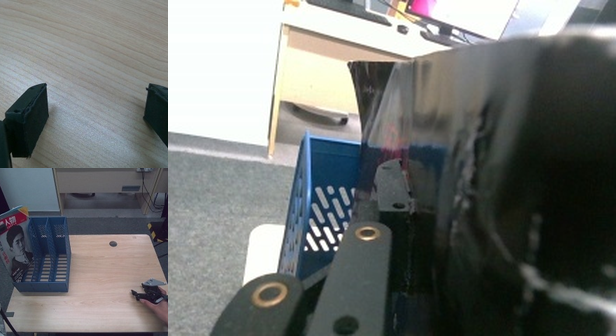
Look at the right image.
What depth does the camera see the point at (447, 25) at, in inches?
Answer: 69.7
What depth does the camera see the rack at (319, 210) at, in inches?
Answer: 10.9
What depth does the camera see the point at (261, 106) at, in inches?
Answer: 56.8
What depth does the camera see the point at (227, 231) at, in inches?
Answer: 45.5
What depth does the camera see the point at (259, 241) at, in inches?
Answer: 17.7
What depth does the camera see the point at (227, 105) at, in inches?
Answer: 54.9
